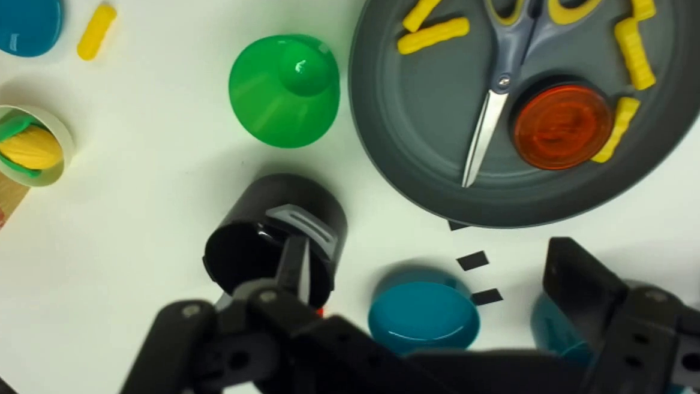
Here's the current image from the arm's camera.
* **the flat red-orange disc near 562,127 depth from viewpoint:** 33.2 cm
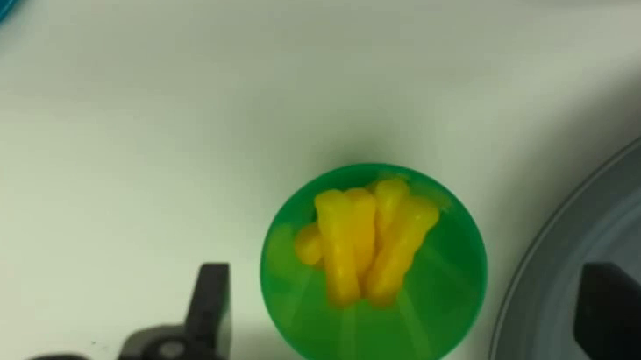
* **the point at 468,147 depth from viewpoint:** 29.2 cm
